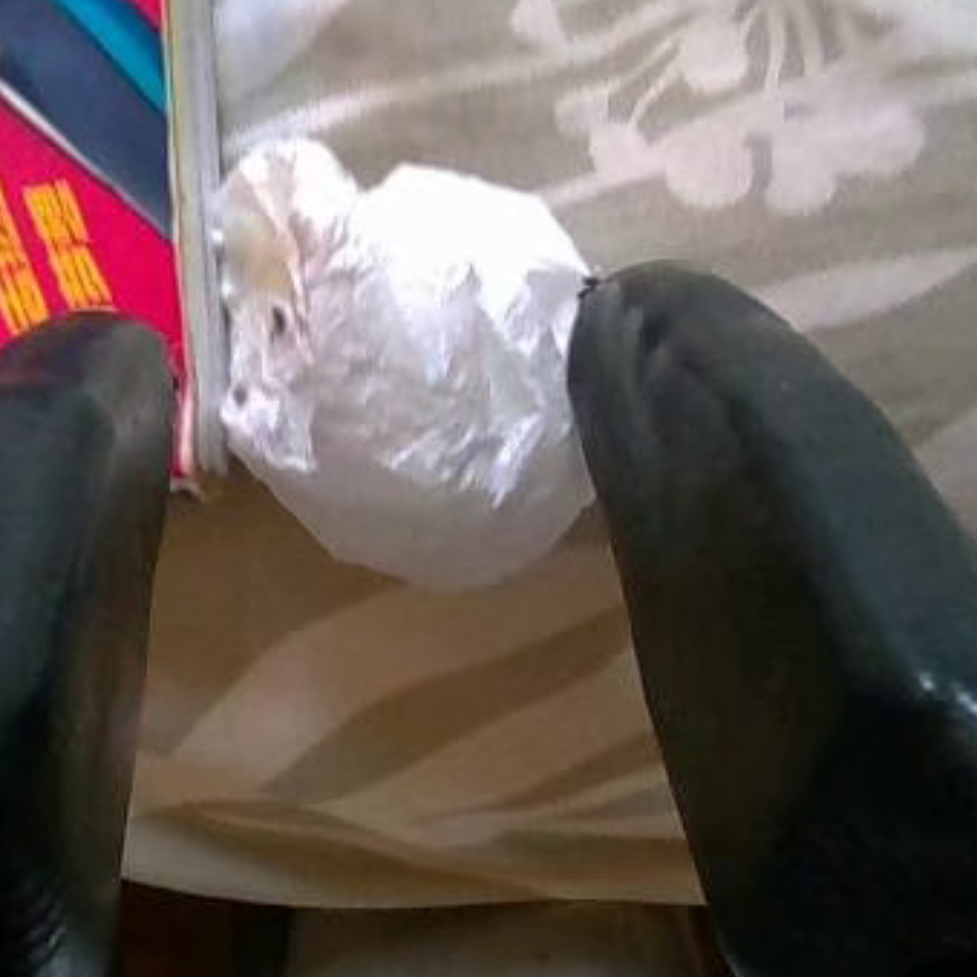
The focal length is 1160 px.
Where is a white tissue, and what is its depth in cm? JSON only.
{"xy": [402, 312], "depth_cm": 11.0}
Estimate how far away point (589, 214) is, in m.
0.12
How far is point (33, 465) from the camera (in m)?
0.07
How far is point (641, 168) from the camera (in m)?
0.12
